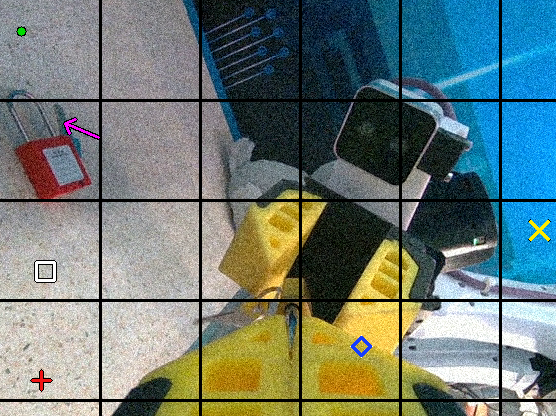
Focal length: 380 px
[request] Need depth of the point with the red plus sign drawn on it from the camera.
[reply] 10.3 inches.
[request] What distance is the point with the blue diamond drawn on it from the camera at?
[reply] 2.9 inches.
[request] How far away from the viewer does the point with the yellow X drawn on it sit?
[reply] 25.7 inches.
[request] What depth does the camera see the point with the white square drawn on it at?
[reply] 11.3 inches.
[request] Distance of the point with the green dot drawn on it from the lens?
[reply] 12.9 inches.
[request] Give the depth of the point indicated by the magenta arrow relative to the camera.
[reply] 13.4 inches.
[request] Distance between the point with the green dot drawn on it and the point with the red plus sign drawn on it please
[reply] 11.2 inches.
